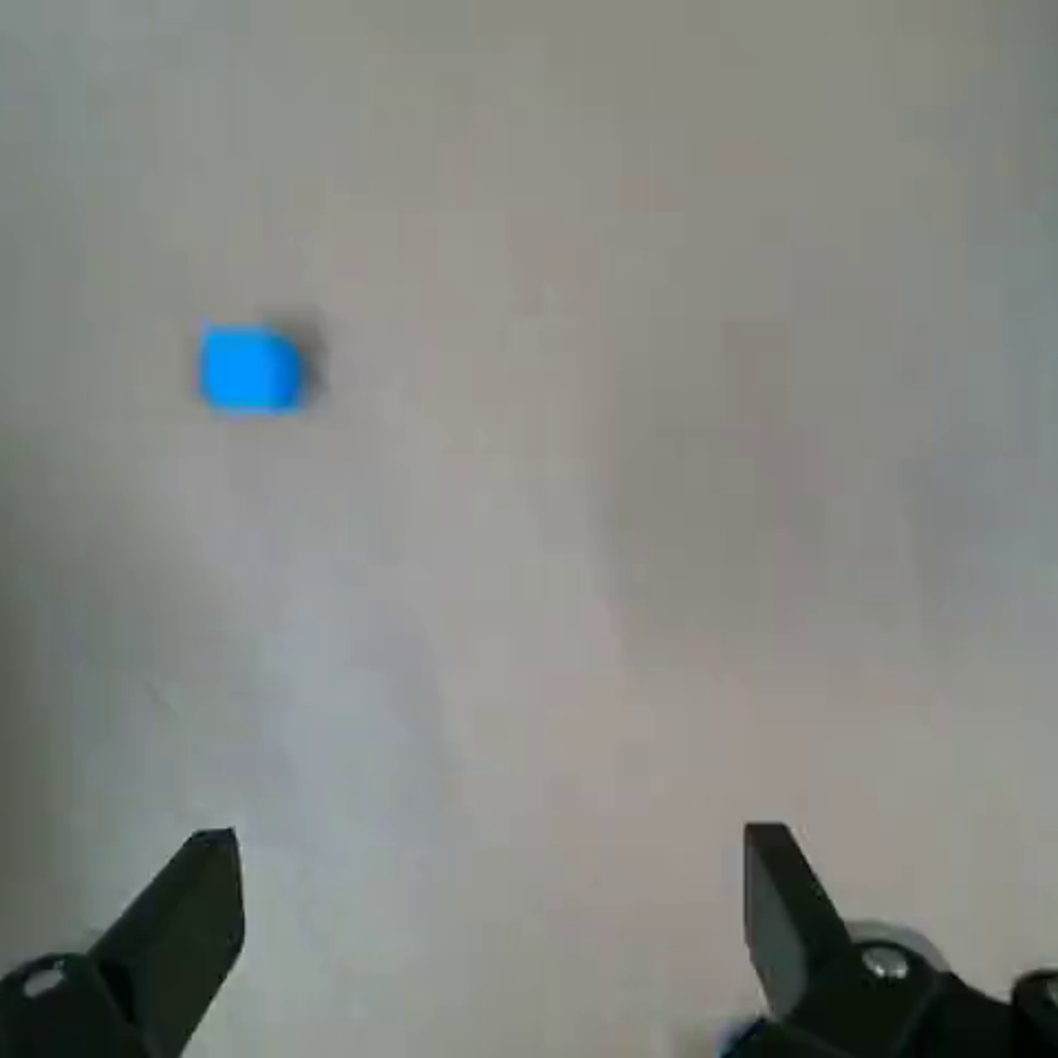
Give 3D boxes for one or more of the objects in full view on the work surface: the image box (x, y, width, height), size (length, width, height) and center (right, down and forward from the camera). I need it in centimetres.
- blue cube: [201, 324, 103, 90], [2.8, 2.4, 2.6], [-7.9, -4.8, 25.3] cm

